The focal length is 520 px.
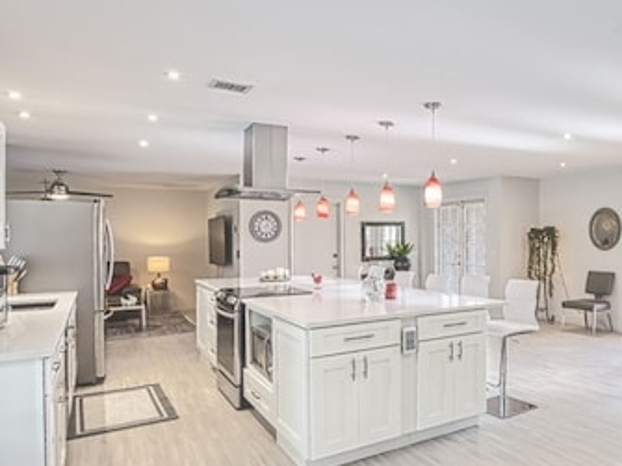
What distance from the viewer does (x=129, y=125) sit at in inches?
219

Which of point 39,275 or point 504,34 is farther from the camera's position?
point 39,275

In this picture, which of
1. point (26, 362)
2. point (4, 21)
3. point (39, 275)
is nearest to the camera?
point (26, 362)

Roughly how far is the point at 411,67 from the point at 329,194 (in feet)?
21.9

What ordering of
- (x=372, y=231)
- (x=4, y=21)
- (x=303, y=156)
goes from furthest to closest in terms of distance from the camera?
1. (x=372, y=231)
2. (x=303, y=156)
3. (x=4, y=21)

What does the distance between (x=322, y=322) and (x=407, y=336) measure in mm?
646

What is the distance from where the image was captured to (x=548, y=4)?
7.70 ft

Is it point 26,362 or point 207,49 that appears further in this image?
point 207,49

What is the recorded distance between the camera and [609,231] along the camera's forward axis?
7444mm

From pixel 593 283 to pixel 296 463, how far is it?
6219 millimetres

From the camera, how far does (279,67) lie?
357 centimetres

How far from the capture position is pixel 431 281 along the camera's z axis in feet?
19.5

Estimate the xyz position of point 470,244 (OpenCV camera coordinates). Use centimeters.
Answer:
(315, 22, 969)

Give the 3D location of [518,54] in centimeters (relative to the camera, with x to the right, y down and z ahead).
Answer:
(127, -108, 300)

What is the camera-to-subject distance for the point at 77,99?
182 inches

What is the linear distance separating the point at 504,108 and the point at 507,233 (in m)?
4.87

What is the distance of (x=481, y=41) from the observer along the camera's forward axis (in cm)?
286

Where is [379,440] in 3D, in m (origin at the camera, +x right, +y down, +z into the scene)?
(0.47, 1.38, 3.33)

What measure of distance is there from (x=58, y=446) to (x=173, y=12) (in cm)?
235

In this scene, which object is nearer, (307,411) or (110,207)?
(307,411)

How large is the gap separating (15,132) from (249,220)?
2.52 metres

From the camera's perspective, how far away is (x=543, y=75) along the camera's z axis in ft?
10.9

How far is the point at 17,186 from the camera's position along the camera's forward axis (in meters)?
10.2
